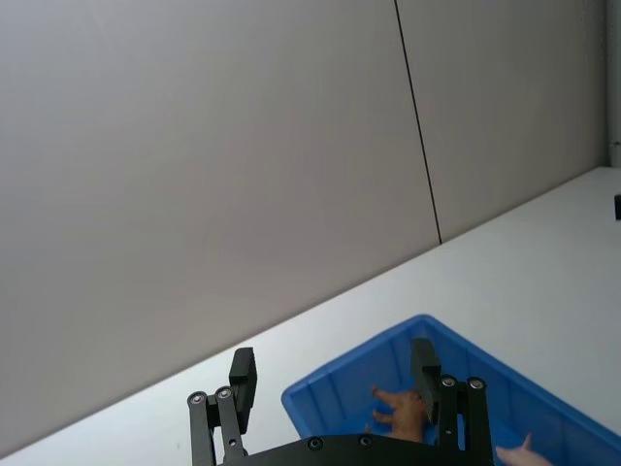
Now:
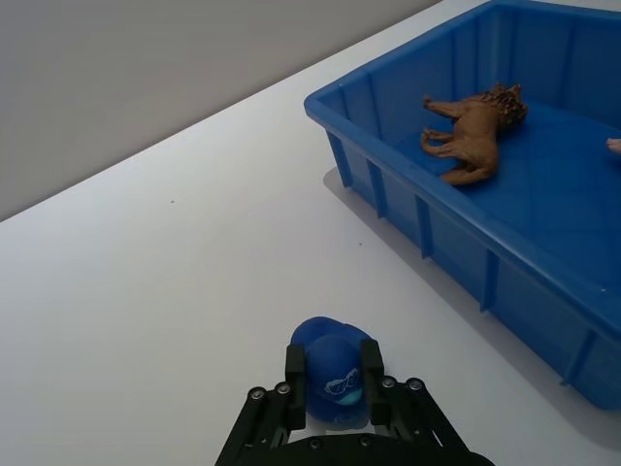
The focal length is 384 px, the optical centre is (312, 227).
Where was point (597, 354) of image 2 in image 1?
out of view
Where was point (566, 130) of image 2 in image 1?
hidden
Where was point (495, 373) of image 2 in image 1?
out of view
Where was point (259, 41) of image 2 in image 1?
[266, 296]
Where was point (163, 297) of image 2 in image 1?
out of view
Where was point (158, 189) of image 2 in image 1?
[172, 430]
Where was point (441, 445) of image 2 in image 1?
on the gripper
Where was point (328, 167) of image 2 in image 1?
hidden
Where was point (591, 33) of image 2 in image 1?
[477, 360]
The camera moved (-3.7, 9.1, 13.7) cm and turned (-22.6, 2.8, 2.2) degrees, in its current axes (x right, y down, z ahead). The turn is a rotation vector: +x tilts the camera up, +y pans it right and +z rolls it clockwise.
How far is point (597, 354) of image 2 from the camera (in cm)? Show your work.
Match in image 1: out of view, so can't triangulate
Estimated depth ≈ 13.1 cm
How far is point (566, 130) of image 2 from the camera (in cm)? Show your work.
Match in image 1: hidden, so can't triangulate
Estimated depth ≈ 25.7 cm
